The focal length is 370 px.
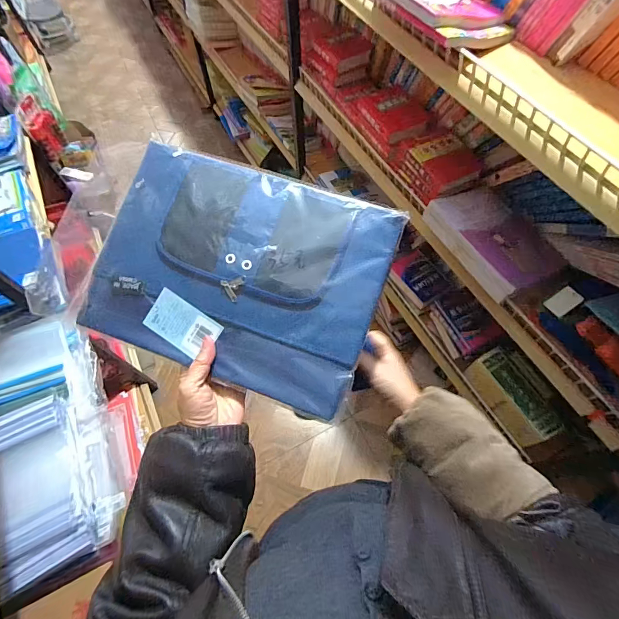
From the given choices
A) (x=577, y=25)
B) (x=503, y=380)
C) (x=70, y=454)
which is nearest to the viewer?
(x=577, y=25)

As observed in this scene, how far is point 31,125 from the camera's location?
134.8 centimetres

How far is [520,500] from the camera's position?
1.237 ft

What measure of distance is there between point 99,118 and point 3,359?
6.018ft

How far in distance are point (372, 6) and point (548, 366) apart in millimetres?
720

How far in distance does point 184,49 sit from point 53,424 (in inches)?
96.47

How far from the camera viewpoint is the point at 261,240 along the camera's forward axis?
1.371 ft

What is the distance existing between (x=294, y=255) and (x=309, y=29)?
3.072 ft

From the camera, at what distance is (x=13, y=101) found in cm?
127.2

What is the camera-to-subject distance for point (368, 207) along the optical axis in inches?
16.21

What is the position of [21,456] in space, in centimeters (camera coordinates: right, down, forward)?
(-55.3, 28.2, 71.6)

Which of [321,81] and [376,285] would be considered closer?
[376,285]

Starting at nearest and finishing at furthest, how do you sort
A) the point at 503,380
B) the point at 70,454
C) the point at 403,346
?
the point at 70,454 → the point at 503,380 → the point at 403,346

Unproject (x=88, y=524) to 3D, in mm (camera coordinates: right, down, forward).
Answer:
(-403, 391, 678)

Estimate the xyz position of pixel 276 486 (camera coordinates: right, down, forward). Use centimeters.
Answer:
(-11.7, 62.7, 132.0)

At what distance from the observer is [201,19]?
1605 millimetres

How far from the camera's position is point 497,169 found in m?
0.74

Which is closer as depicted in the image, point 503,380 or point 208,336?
point 208,336

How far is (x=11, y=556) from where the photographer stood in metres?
0.64

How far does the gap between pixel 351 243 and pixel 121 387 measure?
1197mm

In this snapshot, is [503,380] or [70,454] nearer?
[70,454]

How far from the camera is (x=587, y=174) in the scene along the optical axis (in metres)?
0.47

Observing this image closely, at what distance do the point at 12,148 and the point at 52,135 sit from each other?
1.126ft
